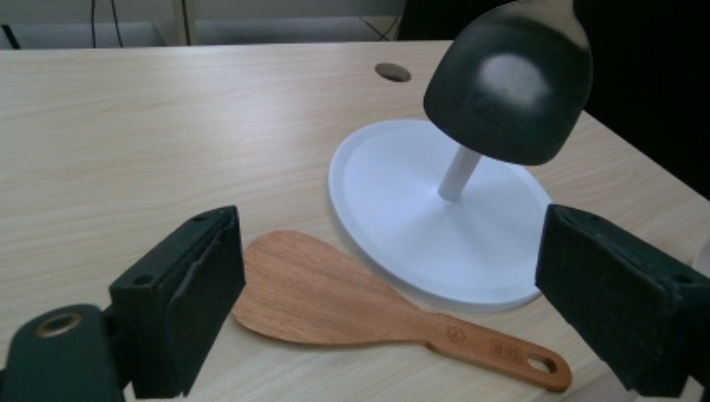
I'm trying to tell which is farther from the camera, point (210, 315) or point (293, 218).
A. point (293, 218)
B. point (210, 315)

A.

Which is closer to the camera if you compare point (61, 71) and point (272, 36)?
A. point (272, 36)
B. point (61, 71)

B.

Point (272, 36) is how far from point (186, 69)?
A. 146 centimetres
B. 277 centimetres

A.

Distance of point (293, 218) relative to point (210, 315)?
A. 20 centimetres
B. 5 centimetres
C. 3 centimetres
D. 10 centimetres

A.

Depth to point (240, 159), please.
A. 30 centimetres
B. 56 centimetres
C. 16 centimetres

A.

